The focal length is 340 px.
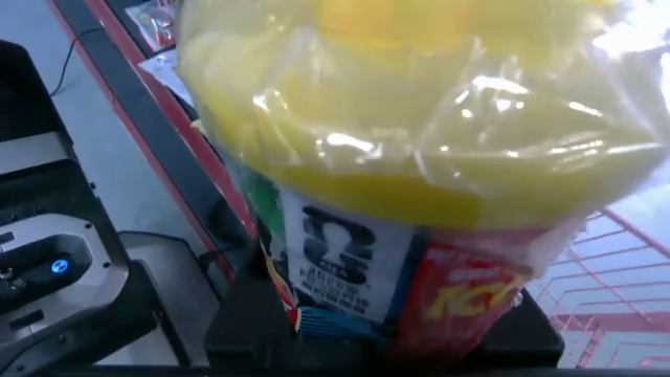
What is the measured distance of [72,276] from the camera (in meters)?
0.383

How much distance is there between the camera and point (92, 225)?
0.410 metres

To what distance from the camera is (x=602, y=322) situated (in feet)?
1.537

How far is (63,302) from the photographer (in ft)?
1.201

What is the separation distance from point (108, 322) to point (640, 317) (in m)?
0.665

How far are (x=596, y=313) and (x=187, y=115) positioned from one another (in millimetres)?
691

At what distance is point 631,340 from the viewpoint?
0.463 m

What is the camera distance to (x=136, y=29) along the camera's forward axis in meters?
0.661

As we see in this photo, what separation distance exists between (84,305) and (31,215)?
127mm

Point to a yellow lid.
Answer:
(420, 115)

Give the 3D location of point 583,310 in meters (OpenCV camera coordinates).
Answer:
(0.340, 0.168, 0.466)

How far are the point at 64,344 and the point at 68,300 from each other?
0.045 meters

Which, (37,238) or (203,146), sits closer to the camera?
(37,238)

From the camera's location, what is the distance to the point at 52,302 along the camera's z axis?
0.364 metres

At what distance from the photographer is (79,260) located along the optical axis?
15.50 inches

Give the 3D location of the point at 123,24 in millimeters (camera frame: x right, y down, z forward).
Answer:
(-421, -323, 673)
